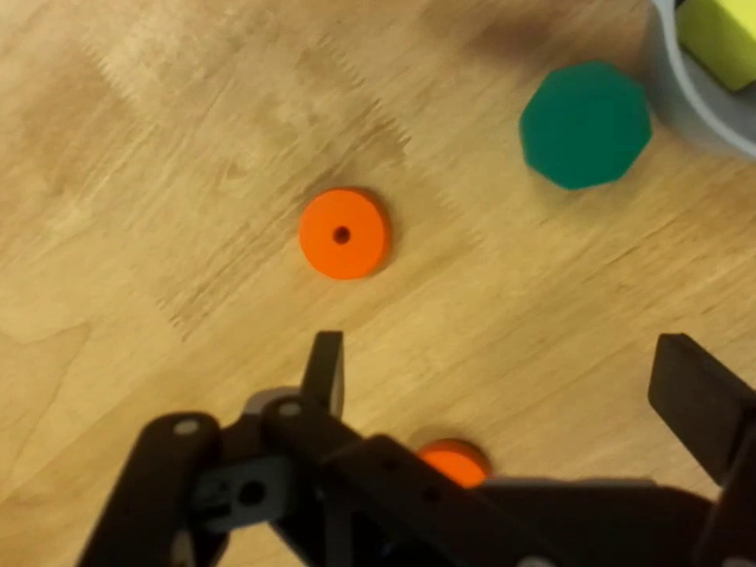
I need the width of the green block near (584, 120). 0.037 meters.
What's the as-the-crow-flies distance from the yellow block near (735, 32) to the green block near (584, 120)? 0.050 meters.
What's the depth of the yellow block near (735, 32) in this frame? 0.172 meters.
